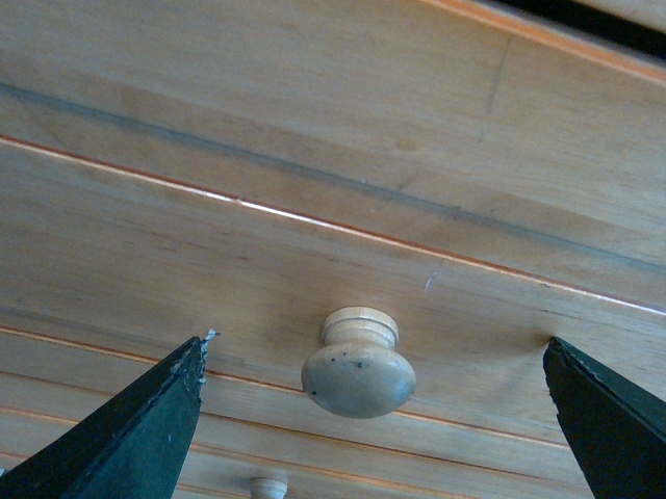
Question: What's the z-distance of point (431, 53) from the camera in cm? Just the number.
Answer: 6.0

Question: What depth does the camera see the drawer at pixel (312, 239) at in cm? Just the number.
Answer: 8.6

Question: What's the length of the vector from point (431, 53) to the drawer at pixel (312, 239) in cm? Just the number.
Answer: 4.1

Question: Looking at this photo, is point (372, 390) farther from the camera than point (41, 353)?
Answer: no

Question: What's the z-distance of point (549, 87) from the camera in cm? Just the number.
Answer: 6.2

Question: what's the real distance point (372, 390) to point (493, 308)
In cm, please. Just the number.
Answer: 3.5

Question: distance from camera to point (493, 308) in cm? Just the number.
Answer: 9.6

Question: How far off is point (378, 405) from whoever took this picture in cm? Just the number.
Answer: 8.9

